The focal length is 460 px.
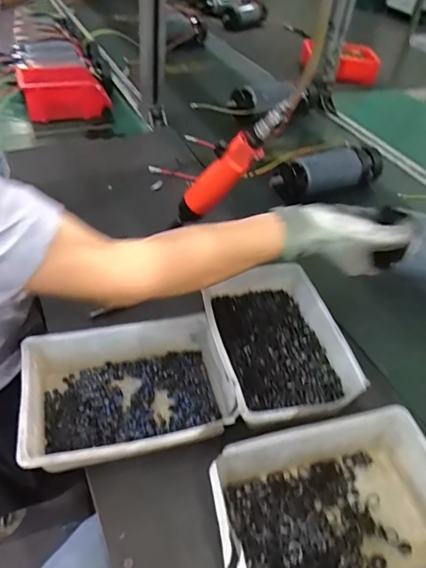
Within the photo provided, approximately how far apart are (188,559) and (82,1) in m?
1.804

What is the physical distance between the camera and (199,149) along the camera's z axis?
101.2 cm

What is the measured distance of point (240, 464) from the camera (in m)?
0.417

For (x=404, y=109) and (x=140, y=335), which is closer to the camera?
(x=140, y=335)

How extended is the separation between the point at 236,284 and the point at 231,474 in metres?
0.250

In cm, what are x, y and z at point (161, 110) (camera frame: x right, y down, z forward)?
(-11.4, -38.6, 101.4)

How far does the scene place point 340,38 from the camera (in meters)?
1.095

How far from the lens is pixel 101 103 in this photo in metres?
1.011

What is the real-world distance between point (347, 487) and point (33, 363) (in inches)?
13.31

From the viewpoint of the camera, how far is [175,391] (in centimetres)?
50.5

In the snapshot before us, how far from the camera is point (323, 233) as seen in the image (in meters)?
0.469

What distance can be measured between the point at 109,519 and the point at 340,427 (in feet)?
0.747

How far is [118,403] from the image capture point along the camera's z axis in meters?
0.487

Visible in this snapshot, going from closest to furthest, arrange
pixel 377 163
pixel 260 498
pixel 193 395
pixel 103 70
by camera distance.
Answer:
1. pixel 260 498
2. pixel 193 395
3. pixel 377 163
4. pixel 103 70

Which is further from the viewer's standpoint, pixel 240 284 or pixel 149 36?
pixel 149 36

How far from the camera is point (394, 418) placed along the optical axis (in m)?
0.446

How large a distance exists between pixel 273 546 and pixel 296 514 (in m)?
0.036

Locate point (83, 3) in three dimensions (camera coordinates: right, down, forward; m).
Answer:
(-0.459, -0.999, 1.619)

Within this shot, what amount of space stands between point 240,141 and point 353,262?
19.9cm

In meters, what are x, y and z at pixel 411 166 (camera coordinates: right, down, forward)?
(0.436, -0.258, 0.999)

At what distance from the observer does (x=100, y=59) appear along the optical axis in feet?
3.594

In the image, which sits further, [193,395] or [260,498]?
[193,395]

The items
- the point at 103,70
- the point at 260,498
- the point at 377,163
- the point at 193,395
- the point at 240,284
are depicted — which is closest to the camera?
the point at 260,498
